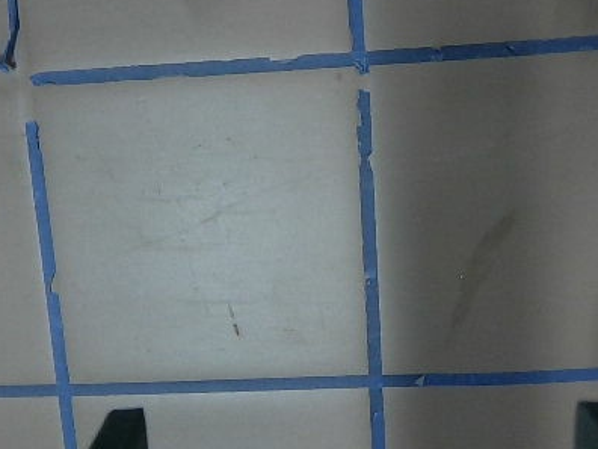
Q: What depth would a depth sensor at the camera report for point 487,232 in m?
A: 0.500 m
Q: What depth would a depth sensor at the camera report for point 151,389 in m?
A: 0.548 m
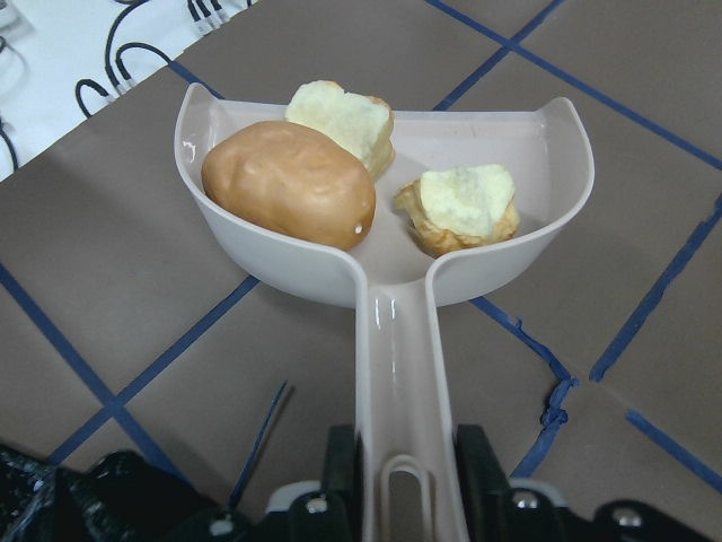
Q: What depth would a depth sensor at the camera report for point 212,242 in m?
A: 0.430 m
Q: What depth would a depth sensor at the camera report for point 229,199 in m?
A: 0.220 m
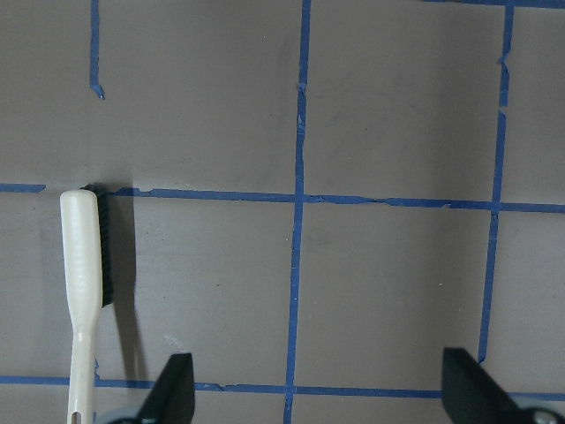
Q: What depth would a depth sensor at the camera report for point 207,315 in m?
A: 0.501 m
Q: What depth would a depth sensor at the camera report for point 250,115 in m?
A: 0.482 m
